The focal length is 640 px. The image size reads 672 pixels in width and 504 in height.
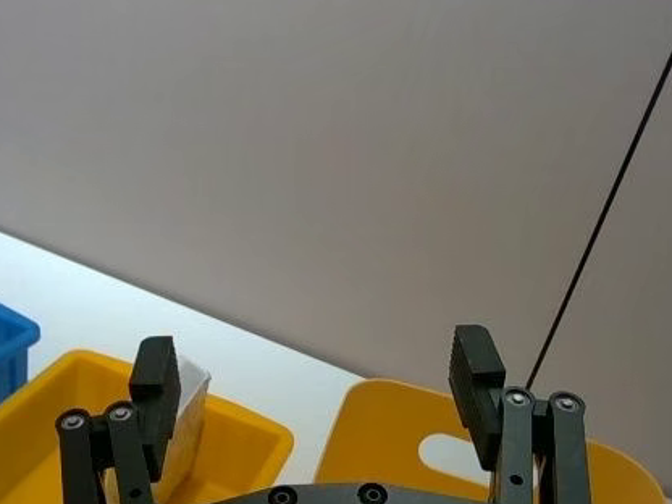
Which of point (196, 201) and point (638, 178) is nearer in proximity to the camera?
point (638, 178)

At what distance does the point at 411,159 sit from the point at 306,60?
12.2cm

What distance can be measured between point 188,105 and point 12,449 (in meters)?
0.341

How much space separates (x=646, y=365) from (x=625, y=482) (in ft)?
0.576

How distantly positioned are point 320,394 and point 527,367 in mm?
191

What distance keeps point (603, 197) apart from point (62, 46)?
51.2cm

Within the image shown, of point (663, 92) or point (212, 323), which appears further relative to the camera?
point (212, 323)

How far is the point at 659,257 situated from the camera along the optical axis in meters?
0.515

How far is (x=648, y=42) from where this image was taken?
46.4 cm

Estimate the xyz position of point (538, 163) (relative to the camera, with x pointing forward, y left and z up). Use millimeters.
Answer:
(518, -159, 69)

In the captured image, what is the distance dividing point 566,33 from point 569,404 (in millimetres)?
392

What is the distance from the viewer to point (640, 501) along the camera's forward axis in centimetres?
39.1

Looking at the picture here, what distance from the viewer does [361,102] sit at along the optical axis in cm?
54.5

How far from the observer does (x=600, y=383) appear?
56.9 cm

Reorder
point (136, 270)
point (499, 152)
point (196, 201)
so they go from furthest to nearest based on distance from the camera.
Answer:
point (136, 270) → point (196, 201) → point (499, 152)

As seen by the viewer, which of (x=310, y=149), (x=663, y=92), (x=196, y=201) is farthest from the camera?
(x=196, y=201)

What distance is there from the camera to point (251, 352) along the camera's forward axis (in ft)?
2.051

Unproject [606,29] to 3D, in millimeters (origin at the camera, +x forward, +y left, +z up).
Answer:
(470, -190, 156)

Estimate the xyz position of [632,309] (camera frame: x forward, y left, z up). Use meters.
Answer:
(0.536, -0.243, -0.048)

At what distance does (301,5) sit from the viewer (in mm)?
532

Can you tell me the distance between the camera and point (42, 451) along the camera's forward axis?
0.432 m

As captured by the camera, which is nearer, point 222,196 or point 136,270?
point 222,196

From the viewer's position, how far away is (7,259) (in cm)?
66.8
